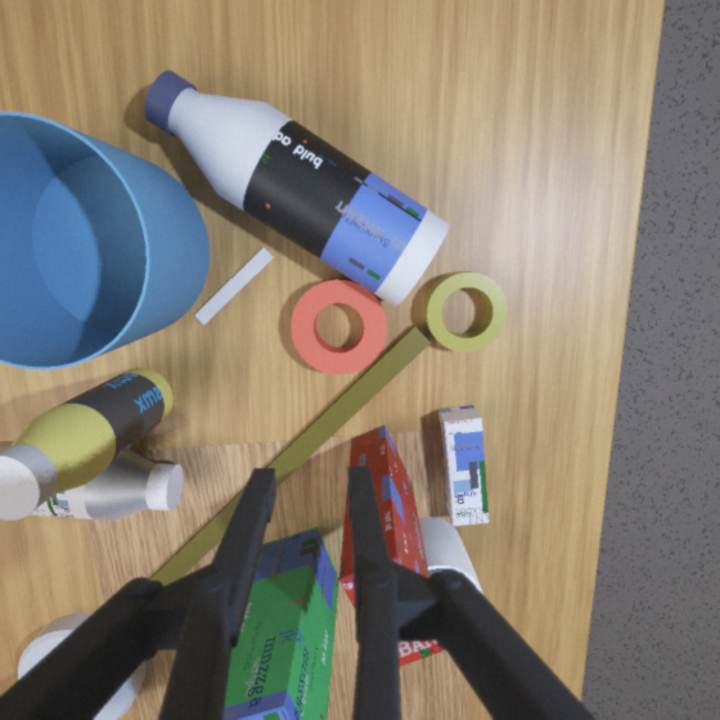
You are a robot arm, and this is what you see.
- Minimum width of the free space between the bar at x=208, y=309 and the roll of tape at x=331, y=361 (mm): 30
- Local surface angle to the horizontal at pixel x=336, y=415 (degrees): 1
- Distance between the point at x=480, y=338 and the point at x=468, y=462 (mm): 80
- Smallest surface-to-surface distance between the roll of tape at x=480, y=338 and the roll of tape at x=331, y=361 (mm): 26
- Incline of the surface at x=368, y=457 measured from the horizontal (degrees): 90
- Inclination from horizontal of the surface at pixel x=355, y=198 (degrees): 21
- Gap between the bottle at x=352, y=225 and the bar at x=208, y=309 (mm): 21
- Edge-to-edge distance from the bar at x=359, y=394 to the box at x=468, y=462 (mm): 39
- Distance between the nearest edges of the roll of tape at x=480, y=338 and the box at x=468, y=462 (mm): 41
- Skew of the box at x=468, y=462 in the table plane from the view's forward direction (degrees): 11
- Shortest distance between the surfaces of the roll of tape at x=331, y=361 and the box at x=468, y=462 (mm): 59
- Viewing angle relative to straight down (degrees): 13
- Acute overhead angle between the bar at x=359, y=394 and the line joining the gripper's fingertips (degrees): 45
